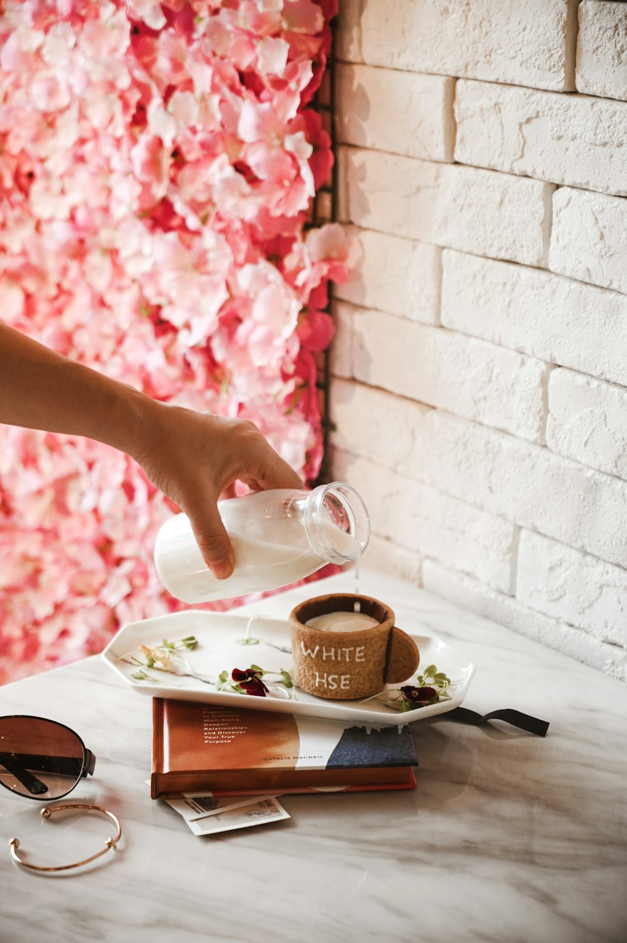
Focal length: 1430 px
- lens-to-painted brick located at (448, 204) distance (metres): 1.062
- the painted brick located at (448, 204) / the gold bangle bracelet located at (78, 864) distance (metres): 0.539
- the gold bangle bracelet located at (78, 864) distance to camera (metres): 0.834
